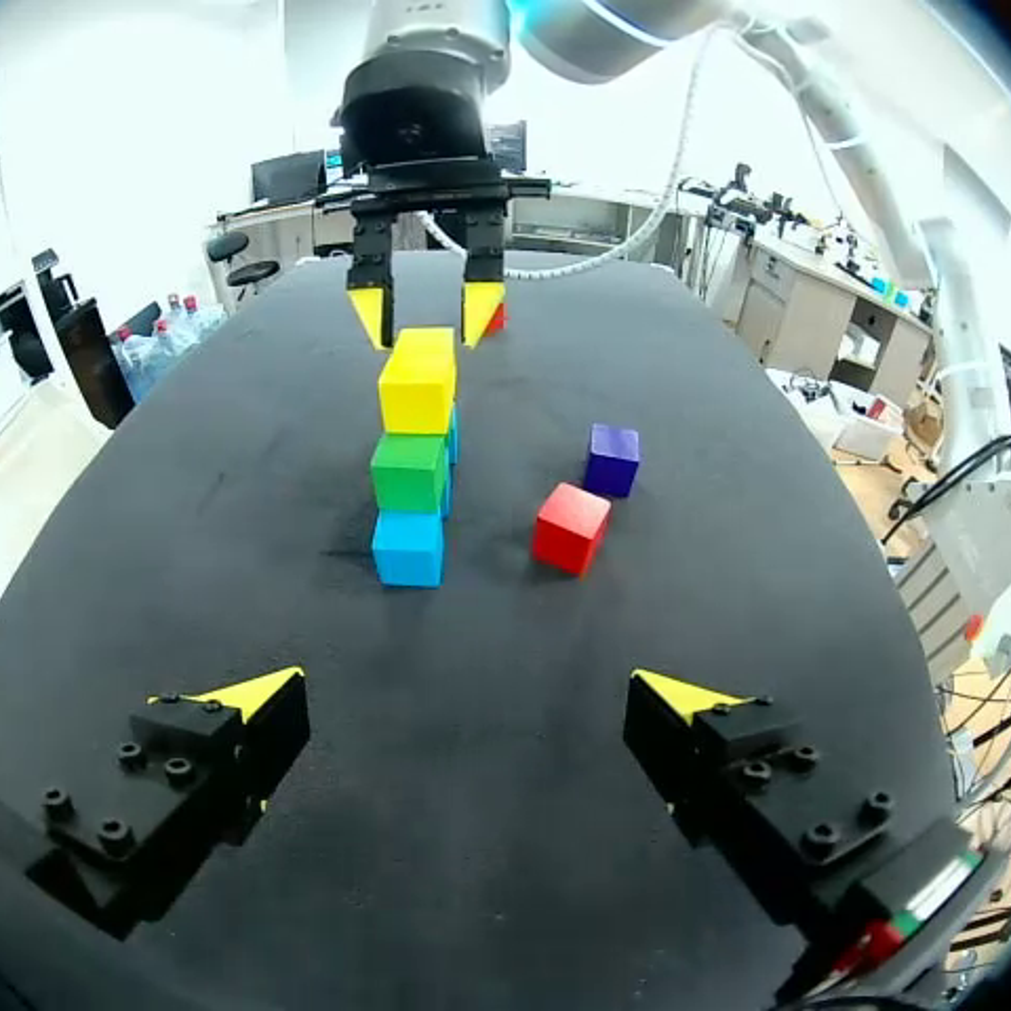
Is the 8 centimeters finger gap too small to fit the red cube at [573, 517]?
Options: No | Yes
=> No
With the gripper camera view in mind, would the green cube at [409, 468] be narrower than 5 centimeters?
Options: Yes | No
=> Yes
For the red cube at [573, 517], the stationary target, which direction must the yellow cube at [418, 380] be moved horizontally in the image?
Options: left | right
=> right
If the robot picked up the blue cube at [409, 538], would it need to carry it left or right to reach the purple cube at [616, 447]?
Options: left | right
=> right
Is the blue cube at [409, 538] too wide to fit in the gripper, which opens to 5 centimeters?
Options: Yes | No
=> No
